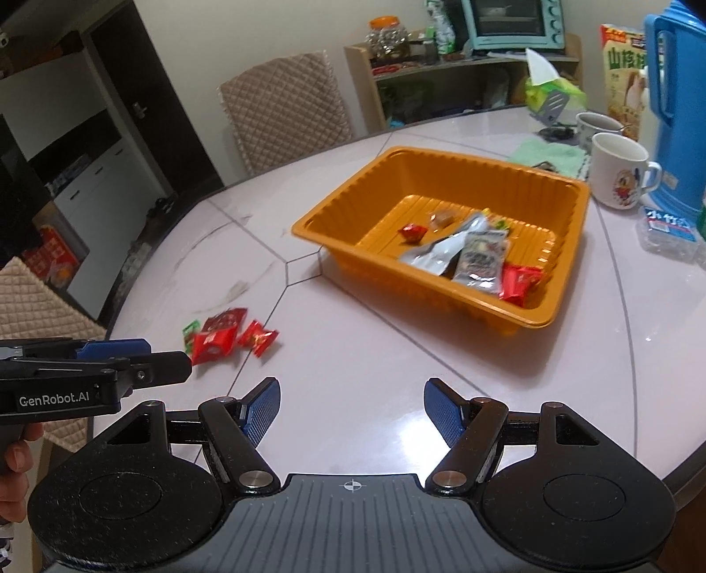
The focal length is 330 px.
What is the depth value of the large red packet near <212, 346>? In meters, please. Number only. 0.325
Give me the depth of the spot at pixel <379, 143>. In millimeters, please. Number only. 605
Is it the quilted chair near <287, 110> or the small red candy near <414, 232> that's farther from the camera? quilted chair
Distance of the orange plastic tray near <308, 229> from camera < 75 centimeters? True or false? true
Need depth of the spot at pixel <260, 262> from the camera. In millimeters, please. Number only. 441
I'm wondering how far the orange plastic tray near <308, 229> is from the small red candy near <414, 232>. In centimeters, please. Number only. 11.8
